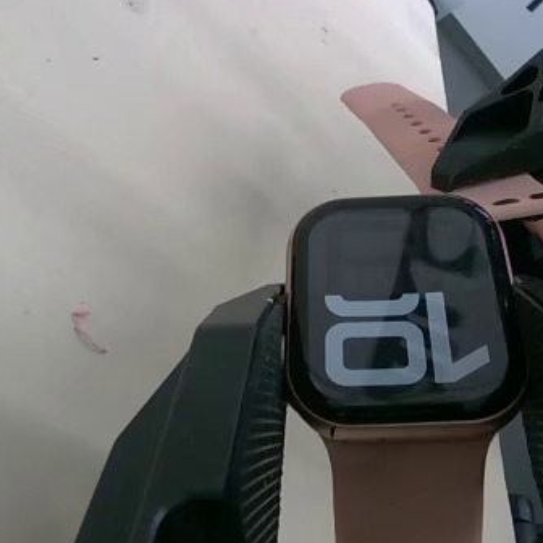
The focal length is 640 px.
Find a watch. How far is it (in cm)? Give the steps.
Pixel: (406, 369)
Edges: (298, 411), (514, 411)
Apparent size = 514 − 298 = 216 px
Physical size ≈ 2.9 cm
Depth = focal length × physical size / apparent size = 640 × 2.9 / 216 = 8.6 cm
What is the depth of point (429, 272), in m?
0.10
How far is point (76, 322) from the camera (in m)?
0.14
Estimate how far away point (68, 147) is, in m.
0.16
